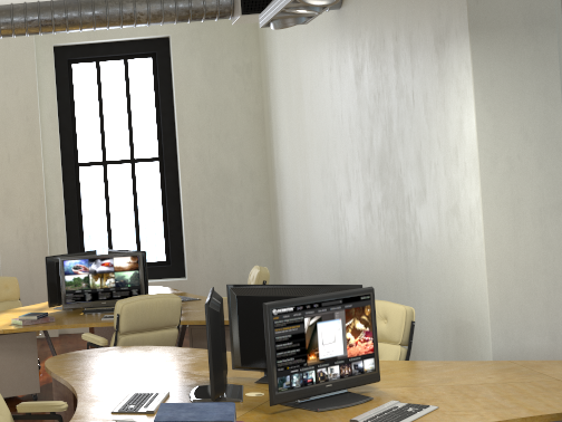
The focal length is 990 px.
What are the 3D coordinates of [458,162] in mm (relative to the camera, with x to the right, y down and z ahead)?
(1148, -331, 7357)

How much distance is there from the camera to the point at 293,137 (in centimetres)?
1216

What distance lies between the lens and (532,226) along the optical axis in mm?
7119

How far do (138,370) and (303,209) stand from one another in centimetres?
577

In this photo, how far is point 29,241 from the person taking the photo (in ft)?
42.5

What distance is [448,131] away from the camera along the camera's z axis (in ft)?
24.6

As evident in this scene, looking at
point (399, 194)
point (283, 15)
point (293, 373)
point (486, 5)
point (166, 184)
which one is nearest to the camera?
point (293, 373)

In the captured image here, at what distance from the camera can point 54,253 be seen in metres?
13.3

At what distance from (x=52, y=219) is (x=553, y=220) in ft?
25.2

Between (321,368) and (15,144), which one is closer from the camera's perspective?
(321,368)

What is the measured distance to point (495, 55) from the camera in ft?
23.1

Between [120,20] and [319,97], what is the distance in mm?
2454

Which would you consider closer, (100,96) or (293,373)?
(293,373)

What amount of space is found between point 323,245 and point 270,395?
610cm

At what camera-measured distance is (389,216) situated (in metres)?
8.90

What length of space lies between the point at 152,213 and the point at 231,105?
8193 mm

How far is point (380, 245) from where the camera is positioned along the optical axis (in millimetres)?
9193

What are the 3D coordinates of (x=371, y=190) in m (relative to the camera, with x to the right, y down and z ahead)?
(0.76, -0.18, 9.33)

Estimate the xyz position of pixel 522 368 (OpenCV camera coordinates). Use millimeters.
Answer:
(1292, 885, 6212)

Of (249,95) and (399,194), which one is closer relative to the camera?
(399,194)

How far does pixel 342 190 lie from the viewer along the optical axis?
10248 mm

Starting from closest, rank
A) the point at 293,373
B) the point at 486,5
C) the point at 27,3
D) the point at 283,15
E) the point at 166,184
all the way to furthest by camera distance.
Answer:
the point at 293,373
the point at 283,15
the point at 486,5
the point at 27,3
the point at 166,184

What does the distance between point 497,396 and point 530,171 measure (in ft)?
6.82
